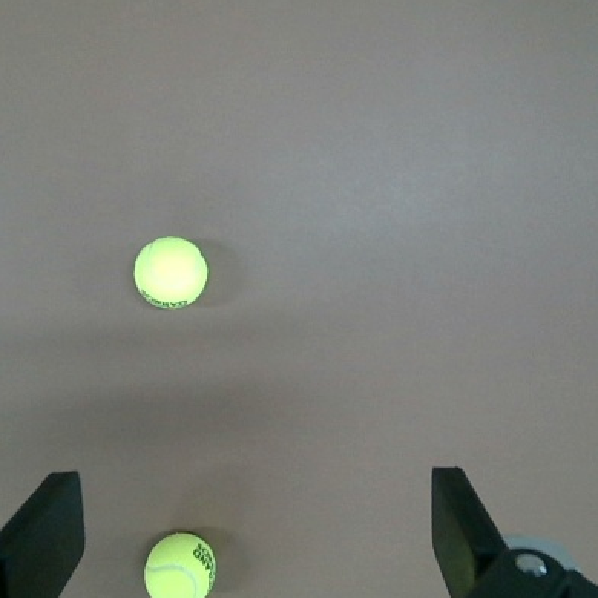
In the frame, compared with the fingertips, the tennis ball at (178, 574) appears lower.
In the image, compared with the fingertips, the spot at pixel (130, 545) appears lower.
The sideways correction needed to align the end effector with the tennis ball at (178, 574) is 9.4 cm to the left.
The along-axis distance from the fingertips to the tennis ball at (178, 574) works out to 34.9 cm.
